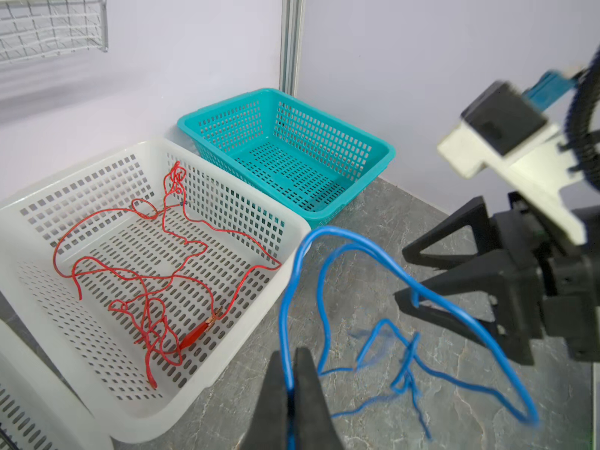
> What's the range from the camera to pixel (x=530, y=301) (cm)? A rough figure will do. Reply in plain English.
Measured from the camera, pixel (x=530, y=301) is 14 centimeters away.
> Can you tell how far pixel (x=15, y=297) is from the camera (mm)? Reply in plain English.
The distance between the lens and pixel (x=15, y=297) is 225 millimeters.
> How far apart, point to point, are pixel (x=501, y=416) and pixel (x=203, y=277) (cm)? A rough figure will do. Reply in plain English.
Going straight from pixel (x=501, y=416) to pixel (x=203, y=277) covers 41 centimeters.
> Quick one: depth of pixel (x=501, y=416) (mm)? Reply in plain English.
The distance from the camera to pixel (x=501, y=416) is 316 millimeters.
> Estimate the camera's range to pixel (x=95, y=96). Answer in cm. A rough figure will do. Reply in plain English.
The distance from the camera to pixel (x=95, y=96) is 38 centimeters.
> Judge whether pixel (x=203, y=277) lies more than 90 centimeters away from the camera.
nope
